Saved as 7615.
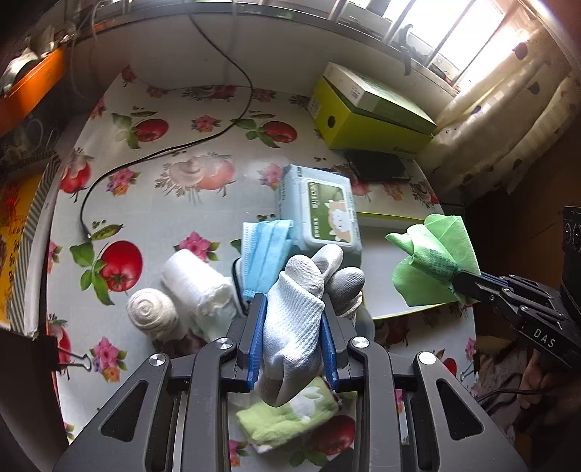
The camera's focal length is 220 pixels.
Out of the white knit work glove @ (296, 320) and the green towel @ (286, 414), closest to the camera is the white knit work glove.
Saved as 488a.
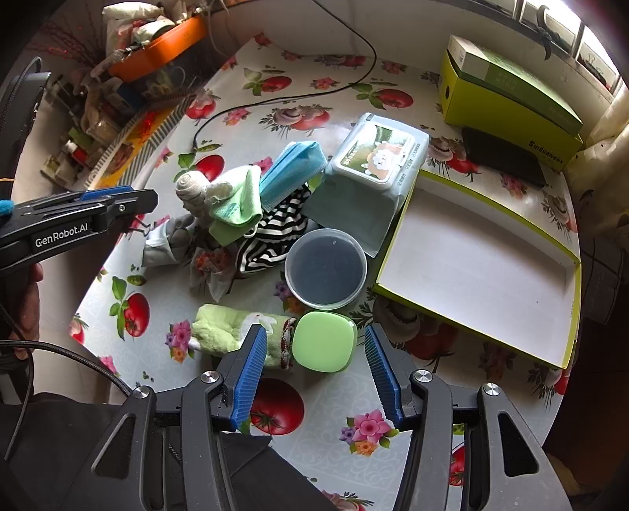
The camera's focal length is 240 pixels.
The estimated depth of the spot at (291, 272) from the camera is 20.9 cm.
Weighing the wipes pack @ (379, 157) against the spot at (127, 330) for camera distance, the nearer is the wipes pack @ (379, 157).
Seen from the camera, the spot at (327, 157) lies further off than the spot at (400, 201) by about 9.0 cm.
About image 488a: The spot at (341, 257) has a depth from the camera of 20.7 cm.
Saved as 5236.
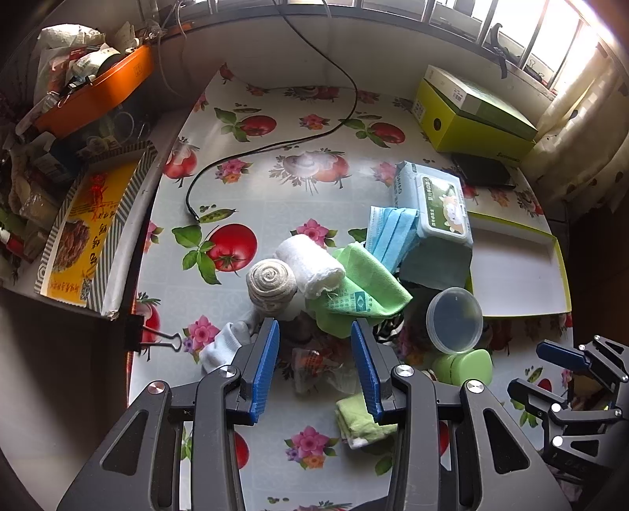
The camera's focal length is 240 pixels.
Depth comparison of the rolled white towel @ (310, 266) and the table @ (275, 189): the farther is the table.
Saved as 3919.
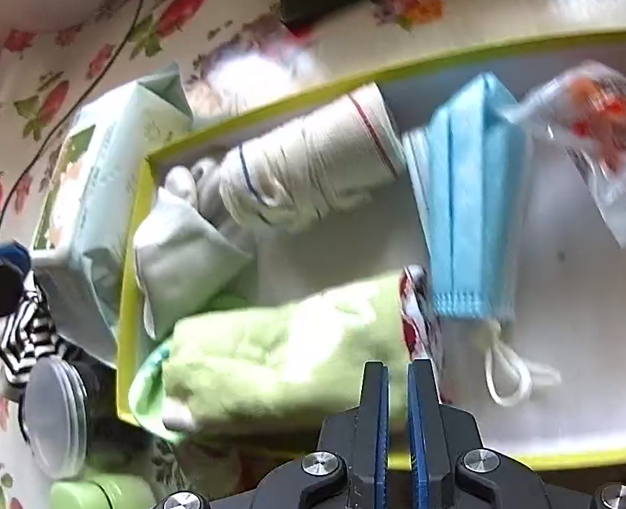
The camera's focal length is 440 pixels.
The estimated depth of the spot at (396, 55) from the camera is 22.0 cm.
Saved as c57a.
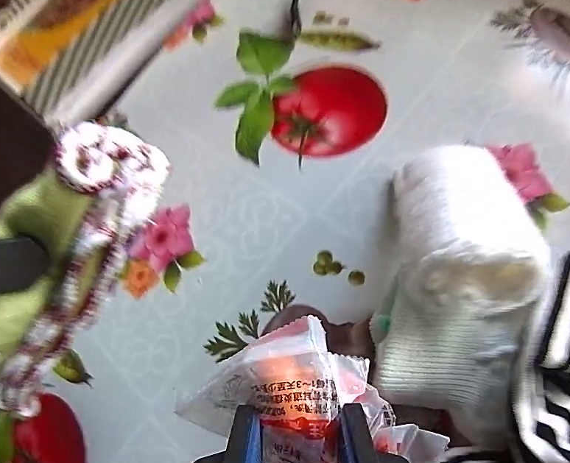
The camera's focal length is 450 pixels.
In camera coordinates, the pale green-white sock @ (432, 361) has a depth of 13.6 cm.
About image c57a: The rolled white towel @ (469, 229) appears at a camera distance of 12.8 cm.
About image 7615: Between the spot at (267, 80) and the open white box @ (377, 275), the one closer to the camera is the open white box @ (377, 275).
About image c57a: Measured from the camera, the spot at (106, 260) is 13.3 cm away.
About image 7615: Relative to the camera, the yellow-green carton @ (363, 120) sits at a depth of 34.5 cm.
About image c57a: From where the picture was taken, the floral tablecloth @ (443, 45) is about 24.5 cm away.
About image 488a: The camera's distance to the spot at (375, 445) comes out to 19.9 cm.
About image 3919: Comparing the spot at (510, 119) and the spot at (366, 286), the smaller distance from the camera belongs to the spot at (510, 119).
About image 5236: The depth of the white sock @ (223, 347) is 21.8 cm.
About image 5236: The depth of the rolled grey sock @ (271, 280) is 20.2 cm.
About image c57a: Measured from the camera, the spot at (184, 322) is 22.0 cm away.
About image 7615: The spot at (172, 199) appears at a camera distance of 27.7 cm.
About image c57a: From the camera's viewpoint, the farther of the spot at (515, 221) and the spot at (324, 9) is the spot at (324, 9).
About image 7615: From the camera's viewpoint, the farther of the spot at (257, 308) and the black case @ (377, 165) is the black case @ (377, 165).
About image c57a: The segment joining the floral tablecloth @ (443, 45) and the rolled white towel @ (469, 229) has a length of 16.8 cm.
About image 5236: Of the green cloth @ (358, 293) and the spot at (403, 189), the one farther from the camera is the spot at (403, 189).
